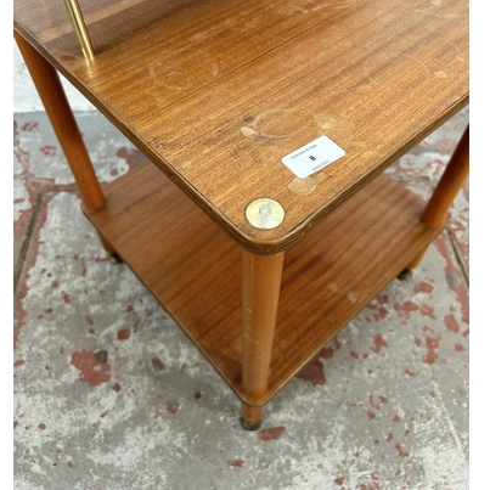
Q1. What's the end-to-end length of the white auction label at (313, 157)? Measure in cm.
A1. 6.4cm

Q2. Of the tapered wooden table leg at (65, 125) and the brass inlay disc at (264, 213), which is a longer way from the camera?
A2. the tapered wooden table leg

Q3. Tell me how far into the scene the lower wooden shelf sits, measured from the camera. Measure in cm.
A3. 124.2cm

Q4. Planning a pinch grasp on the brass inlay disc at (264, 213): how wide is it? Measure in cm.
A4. 4.0cm

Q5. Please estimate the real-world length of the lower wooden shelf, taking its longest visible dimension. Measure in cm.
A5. 49.8cm

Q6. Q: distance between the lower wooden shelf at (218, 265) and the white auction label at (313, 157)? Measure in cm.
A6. 49.7cm

